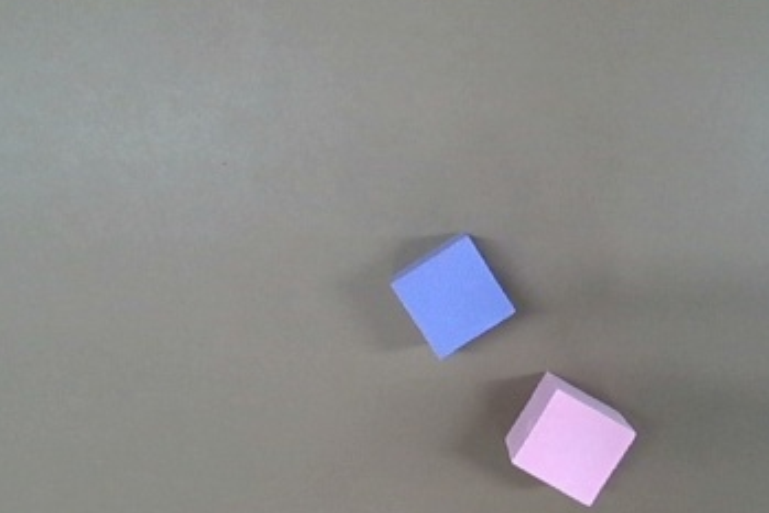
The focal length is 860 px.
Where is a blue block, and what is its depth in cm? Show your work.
Pixel: (452, 296)
Opposite edges: (428, 256), (478, 336)
Span in pixels = sqrt((478 - 428)^2 + (336 - 256)^2) = 94 px
Actual span: about 6.2 cm
Distance = focal length * actual span / span in pixels = 860 * 6.2 / 94 = 56.7 cm
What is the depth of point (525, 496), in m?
0.643
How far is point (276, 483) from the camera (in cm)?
63.9
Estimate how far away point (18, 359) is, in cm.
62.6
